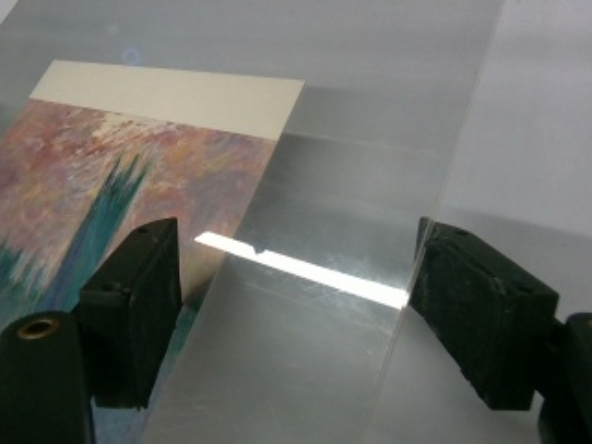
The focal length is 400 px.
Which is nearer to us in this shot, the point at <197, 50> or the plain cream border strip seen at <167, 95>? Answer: the plain cream border strip seen at <167, 95>
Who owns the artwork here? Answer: I can't tell who owns it from a photo.
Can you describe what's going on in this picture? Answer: Two black gripper fingers are spread over a pale grey surface, with a clear, shiny sheet and a colourful painted picture with a cream border between and beyond them.
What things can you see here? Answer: I can see a painted picture with a cream border, a clear shiny sheet with a bright reflection, a grey surface and two black gripper fingers.
